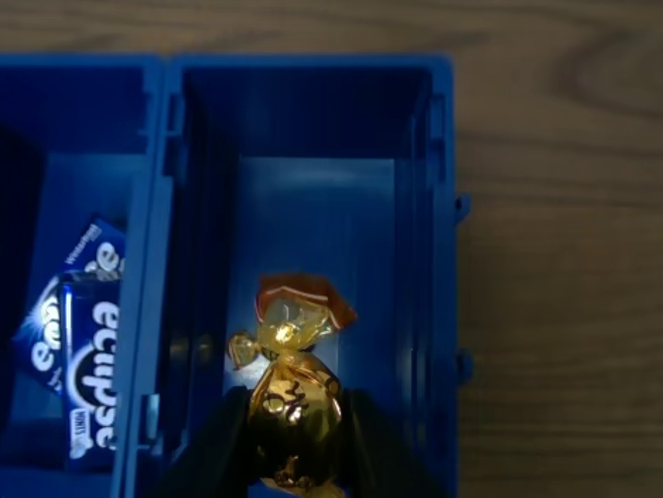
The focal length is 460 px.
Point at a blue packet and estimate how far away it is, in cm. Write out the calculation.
Pixel: (91, 287)
Edge pixels: (89, 272), (89, 470)
Span in pixels = 470 - 272 = 198 px
True span ≈ 8.2 cm
Depth = focal length × true span / span in pixels = 460 × 8.2 / 198 = 19.1 cm
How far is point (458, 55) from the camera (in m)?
0.25
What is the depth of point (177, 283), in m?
0.16
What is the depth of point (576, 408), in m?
0.21
